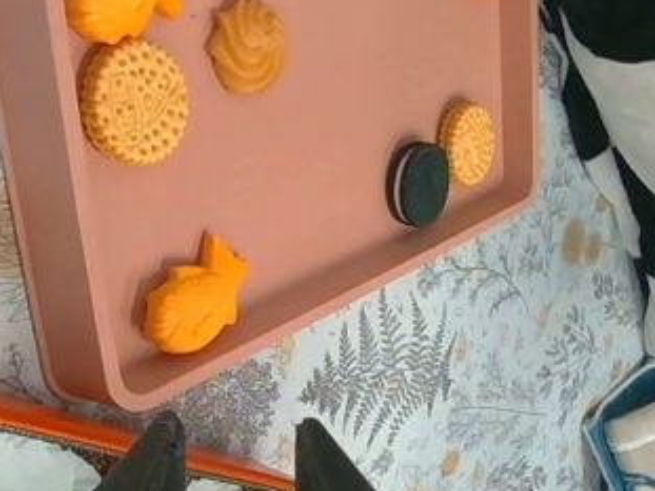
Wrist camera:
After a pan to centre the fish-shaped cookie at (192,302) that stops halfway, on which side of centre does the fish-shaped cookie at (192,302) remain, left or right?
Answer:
left
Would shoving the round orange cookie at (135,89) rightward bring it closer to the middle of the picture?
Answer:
yes
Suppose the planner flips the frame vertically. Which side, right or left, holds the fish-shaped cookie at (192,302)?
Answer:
left
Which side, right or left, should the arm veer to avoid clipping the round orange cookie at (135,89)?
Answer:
right
